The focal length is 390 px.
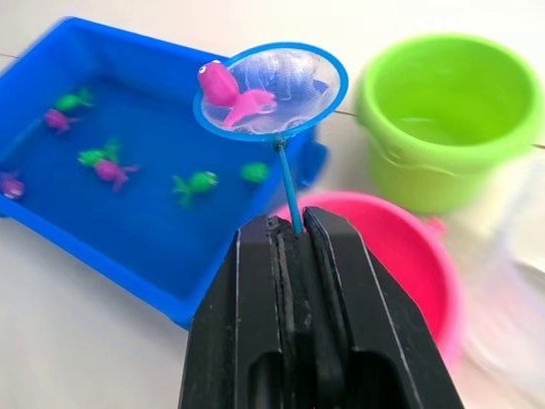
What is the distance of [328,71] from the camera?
184 millimetres

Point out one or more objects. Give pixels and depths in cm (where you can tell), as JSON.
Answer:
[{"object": "net", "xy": [270, 90]}, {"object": "pink fish", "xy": [233, 96], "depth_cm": 19.1}, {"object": "clear cup", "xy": [537, 274]}]

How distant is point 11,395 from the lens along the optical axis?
29.5 cm

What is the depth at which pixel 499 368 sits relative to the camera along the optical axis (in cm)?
25.3

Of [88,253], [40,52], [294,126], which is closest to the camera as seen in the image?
[294,126]

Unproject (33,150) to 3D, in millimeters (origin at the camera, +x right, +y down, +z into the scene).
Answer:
(-240, -54, 386)

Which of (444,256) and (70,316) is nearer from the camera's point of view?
(444,256)

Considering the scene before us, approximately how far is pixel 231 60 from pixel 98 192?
0.702 ft

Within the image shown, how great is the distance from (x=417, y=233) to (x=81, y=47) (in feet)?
1.206

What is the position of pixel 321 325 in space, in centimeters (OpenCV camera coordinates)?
(0.8, 1.9, 6.3)

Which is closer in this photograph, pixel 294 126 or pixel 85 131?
pixel 294 126

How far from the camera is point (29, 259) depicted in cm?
35.1

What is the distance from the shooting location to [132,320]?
31.1 cm

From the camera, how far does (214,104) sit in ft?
0.634

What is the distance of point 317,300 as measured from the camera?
0.066m

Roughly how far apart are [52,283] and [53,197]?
77 mm

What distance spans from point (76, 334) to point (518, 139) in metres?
0.344

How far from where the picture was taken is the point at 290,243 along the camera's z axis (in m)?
0.078
